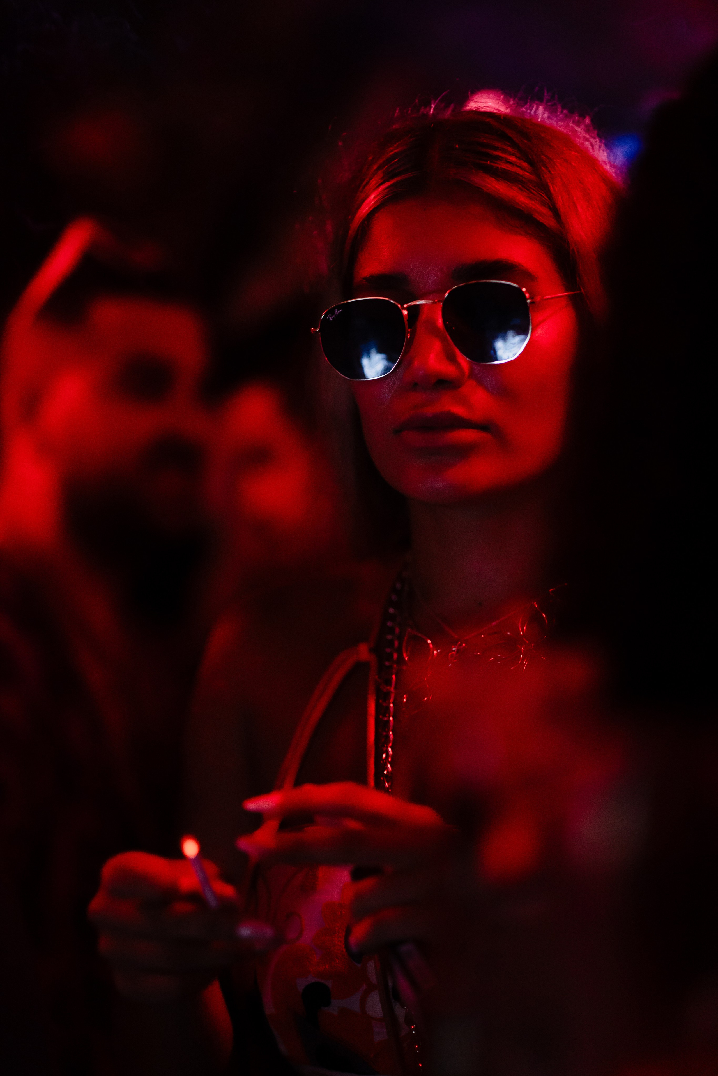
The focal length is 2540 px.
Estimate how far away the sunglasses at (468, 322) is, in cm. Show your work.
Edge pixels: (318, 325), (579, 291)
Physical size ≈ 15.1 cm
Size in pixels = √((579 - 318)² + (325 - 291)²) = 263 px
Depth = focal length · physical size / size in pixels = 2540 · 15.1 / 263 = 145.8 cm
